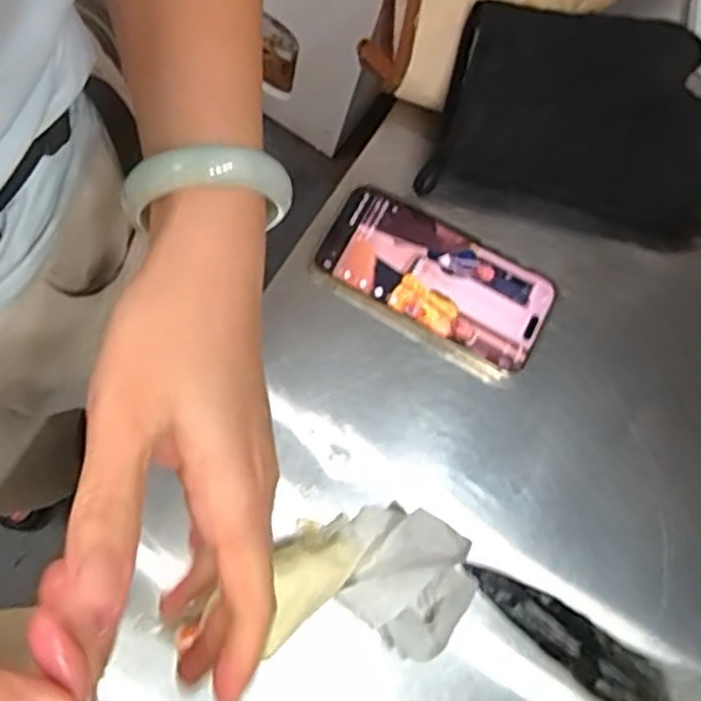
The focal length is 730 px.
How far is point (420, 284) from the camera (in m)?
0.497
